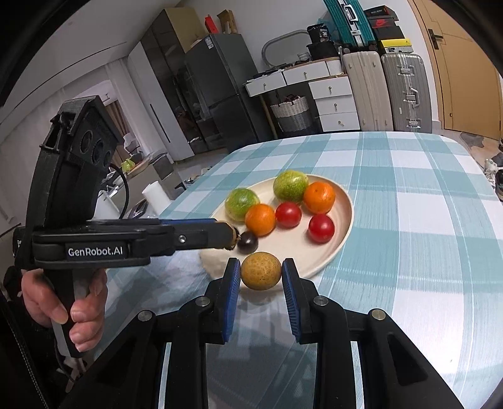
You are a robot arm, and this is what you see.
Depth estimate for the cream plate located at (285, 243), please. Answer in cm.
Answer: roughly 22.5 centimeters
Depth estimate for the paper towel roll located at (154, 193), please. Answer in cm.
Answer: roughly 59.9 centimeters
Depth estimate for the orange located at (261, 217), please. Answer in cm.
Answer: roughly 23.0 centimeters
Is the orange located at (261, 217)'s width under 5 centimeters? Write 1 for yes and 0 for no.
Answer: 1
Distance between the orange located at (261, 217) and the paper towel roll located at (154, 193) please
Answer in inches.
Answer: roughly 20.9 inches
